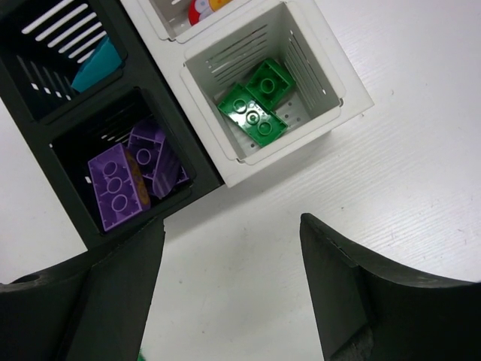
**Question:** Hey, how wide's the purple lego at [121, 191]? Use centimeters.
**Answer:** 3.5 cm

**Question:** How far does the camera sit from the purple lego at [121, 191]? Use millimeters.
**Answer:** 219 mm

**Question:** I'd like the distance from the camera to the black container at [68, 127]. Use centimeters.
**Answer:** 20.2 cm

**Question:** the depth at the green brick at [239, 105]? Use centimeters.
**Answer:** 28.4 cm

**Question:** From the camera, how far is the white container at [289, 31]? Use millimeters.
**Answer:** 205 mm

